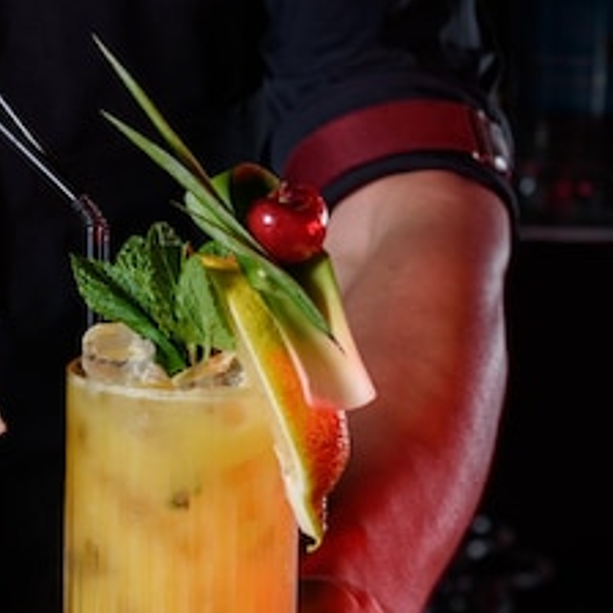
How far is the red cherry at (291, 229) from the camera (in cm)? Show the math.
Endpoints: (245, 222), (328, 222)
Real size ≈ 2.6 cm
Apparent size = 328 - 245 = 83 px
Focal length ≈ 3480 px
Distance from the camera = focal length · real size / apparent size = 3480 · 2.6 / 83 = 109.0 cm
